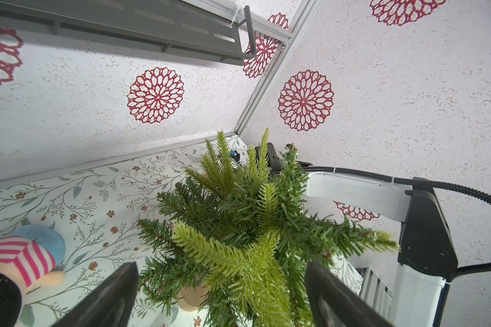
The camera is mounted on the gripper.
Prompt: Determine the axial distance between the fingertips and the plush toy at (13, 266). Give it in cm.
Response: 12.0

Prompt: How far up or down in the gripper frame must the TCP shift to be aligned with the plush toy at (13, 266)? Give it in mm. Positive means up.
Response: -161

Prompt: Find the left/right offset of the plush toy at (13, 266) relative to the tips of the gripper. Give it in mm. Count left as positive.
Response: 314

